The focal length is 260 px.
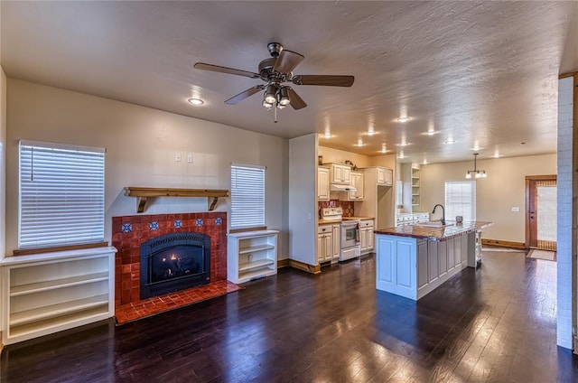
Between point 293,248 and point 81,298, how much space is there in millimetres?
3533

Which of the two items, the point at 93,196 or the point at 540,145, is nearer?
the point at 93,196

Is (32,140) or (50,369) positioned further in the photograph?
(32,140)

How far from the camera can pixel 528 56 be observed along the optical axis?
2.32 meters

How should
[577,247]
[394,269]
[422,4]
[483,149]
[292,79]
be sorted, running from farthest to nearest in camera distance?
[483,149] > [394,269] > [577,247] > [292,79] > [422,4]

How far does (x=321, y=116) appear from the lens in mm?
4121

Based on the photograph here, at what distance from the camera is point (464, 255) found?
555 centimetres

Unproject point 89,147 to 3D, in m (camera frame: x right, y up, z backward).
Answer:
(-2.53, 0.56, -3.35)

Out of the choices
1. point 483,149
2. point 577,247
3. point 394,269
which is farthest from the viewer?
point 483,149

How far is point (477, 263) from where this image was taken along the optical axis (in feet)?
18.7

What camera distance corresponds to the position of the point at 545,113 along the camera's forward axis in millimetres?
3838

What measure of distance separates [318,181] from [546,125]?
4.01 m

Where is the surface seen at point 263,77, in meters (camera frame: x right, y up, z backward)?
(-0.21, 0.95, -2.18)

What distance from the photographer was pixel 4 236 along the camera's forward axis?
279 centimetres

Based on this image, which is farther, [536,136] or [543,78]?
[536,136]

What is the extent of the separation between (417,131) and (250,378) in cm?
469

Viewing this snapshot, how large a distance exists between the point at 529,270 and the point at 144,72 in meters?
7.45

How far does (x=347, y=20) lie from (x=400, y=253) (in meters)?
3.32

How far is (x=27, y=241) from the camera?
117 inches

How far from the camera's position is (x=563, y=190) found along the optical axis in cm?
270

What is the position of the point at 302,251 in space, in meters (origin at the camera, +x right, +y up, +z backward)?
(0.27, -1.23, -5.39)

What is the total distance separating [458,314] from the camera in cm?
337

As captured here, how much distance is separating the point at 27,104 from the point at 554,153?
35.4 feet
